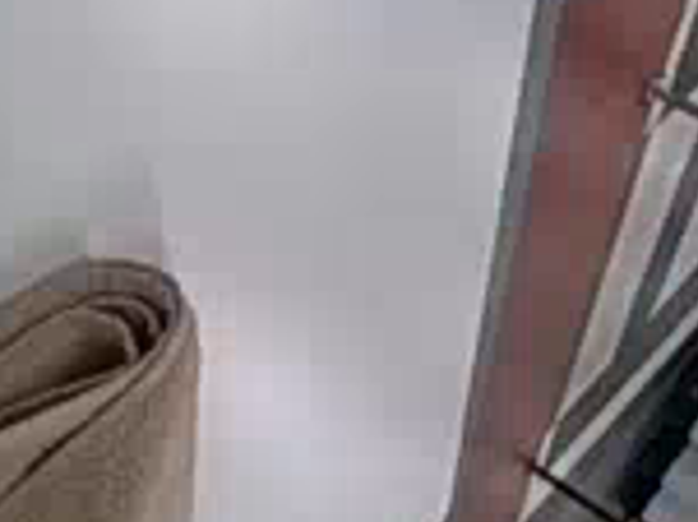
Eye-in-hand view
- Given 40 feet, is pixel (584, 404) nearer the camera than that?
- Yes
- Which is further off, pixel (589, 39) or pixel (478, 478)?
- Pixel (478, 478), by depth.
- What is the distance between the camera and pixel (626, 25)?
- Roughly 9.8 feet from the viewpoint.
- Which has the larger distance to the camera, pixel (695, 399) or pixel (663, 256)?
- It would be pixel (695, 399).
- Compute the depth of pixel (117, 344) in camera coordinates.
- Roughly 1.2 feet from the viewpoint.
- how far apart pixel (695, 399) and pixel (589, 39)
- About 17.9 feet apart.
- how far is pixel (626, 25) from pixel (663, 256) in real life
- 6.9 feet
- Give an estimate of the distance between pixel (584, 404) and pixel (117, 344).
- The distance is about 17.0 feet.
